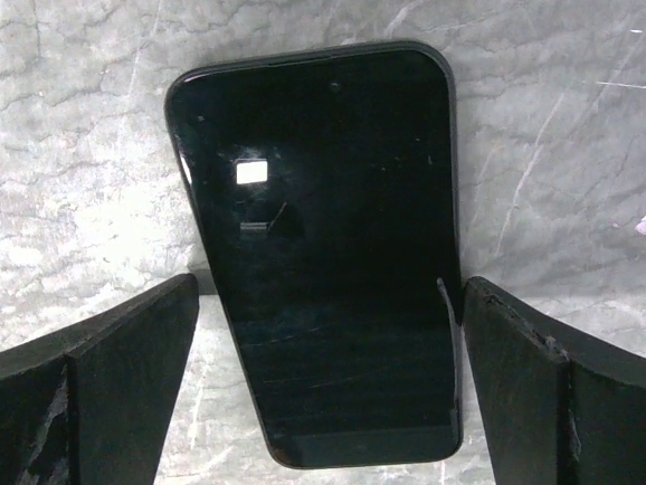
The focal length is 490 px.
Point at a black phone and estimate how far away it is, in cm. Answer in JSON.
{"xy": [311, 132], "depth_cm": 12.5}
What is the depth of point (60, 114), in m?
0.129
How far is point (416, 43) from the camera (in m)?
0.119
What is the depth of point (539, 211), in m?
0.140
